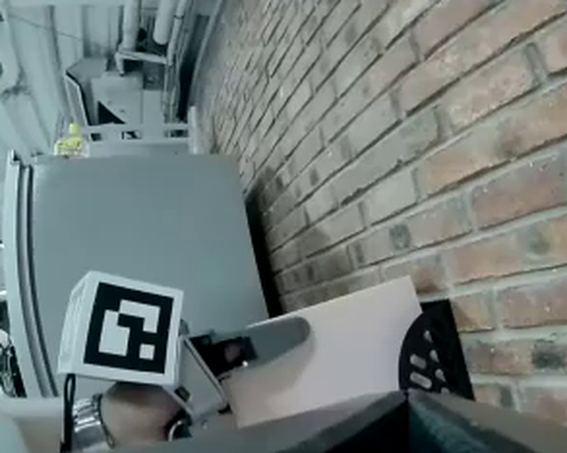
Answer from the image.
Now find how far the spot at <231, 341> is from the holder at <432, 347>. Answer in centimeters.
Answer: About 21.2 cm apart.
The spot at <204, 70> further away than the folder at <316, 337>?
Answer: Yep.
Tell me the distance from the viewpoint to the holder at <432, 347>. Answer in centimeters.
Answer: That's 27.7 cm.
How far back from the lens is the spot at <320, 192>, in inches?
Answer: 22.2 in.
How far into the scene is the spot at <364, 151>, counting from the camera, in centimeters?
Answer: Depth: 43.8 cm.
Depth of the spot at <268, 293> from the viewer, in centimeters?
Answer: Estimated at 90.1 cm.
